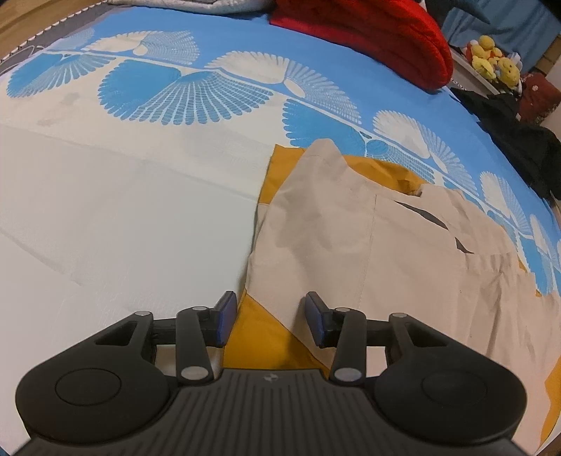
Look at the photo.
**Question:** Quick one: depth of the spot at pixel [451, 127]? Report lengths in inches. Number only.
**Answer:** 21.2

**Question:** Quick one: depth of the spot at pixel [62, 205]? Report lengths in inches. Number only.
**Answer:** 7.5

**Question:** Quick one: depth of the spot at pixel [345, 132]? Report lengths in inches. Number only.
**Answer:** 14.3

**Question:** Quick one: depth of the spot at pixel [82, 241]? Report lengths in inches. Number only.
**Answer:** 7.2

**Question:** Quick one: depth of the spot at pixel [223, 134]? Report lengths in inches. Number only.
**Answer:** 11.2

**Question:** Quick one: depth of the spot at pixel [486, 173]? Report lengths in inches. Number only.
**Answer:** 19.1

